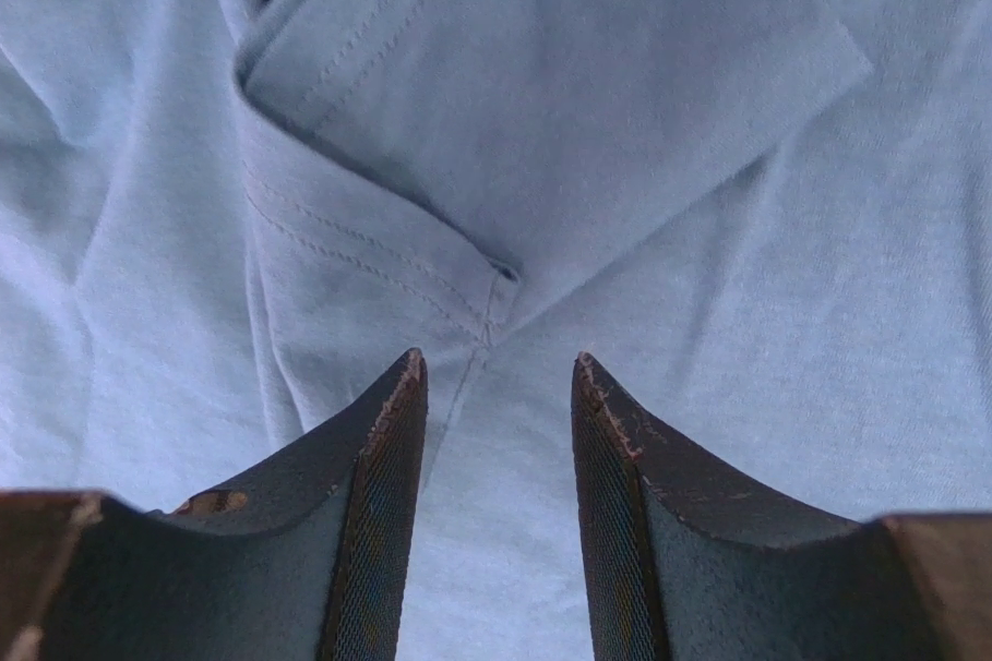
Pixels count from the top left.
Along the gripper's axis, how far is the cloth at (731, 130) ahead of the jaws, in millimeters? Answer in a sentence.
In the gripper's forward direction, the gap from the tips to the cloth at (731, 130) measures 37 millimeters.
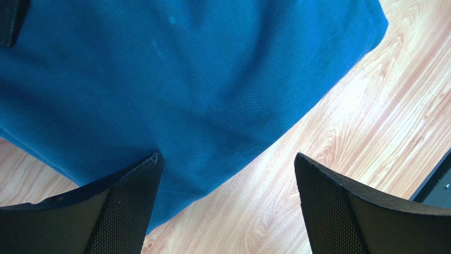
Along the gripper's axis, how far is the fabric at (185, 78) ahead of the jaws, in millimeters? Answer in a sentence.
In the gripper's forward direction, the gap from the tips to the fabric at (185, 78) measures 29 millimeters.
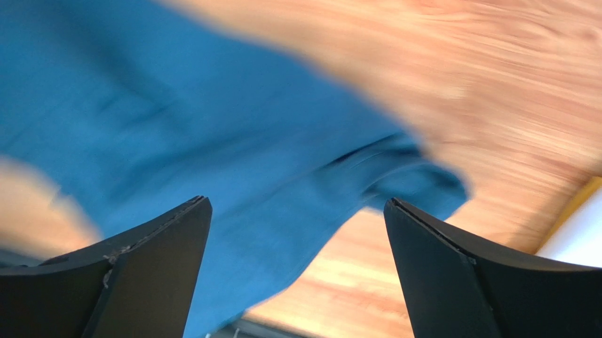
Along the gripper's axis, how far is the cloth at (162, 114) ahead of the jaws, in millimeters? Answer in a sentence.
In the gripper's forward direction, the gap from the tips to the cloth at (162, 114) measures 163 millimeters.
